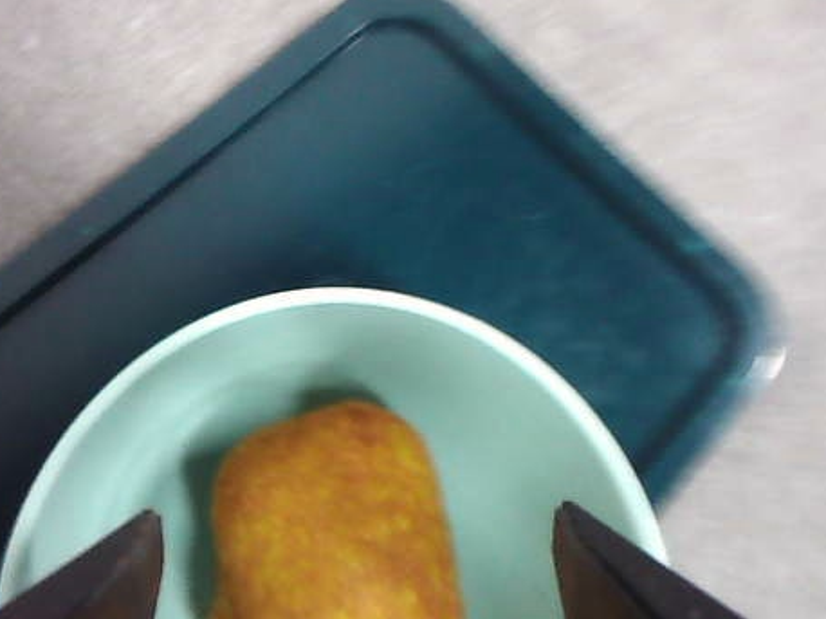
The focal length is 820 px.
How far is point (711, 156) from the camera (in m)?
0.260
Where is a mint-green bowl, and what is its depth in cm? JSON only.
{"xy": [529, 423], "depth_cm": 17.7}
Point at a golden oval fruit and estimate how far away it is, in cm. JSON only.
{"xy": [339, 576], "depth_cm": 16.1}
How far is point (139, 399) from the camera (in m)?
0.164
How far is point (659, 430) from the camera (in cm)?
22.6
